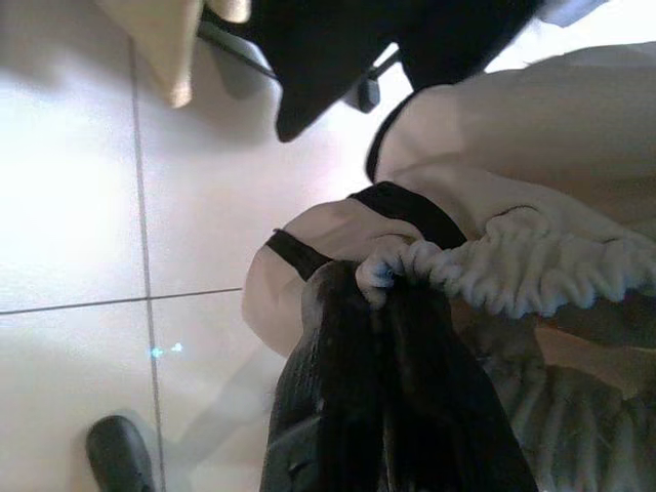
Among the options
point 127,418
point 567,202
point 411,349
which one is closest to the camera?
point 411,349

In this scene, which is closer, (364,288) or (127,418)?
(364,288)

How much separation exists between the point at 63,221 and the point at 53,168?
3.27 inches

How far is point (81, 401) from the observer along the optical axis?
607 millimetres

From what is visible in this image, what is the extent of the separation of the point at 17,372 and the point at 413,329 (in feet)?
2.29

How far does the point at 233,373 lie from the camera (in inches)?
27.98

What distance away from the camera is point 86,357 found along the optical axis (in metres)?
0.61

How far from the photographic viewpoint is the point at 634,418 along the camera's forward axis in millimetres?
84

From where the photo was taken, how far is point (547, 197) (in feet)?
0.32

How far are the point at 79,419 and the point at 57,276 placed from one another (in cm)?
21.3

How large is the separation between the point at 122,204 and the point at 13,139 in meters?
0.17

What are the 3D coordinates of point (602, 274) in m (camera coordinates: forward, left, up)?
(0.075, -0.049, -0.005)

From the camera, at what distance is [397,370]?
0.07 metres

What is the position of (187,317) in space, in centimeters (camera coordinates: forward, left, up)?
(68.2, 24.0, -11.6)

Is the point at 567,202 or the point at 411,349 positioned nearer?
the point at 411,349

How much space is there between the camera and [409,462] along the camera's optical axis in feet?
0.20

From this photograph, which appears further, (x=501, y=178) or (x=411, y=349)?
(x=501, y=178)

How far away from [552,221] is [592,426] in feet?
0.14

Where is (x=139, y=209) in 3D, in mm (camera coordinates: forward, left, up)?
(670, 313, 61)

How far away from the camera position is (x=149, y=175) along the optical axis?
0.68 m

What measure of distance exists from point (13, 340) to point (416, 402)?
700 mm

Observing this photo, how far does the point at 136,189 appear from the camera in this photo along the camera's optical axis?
672 mm

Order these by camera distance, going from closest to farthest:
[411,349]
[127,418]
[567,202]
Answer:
[411,349] → [567,202] → [127,418]
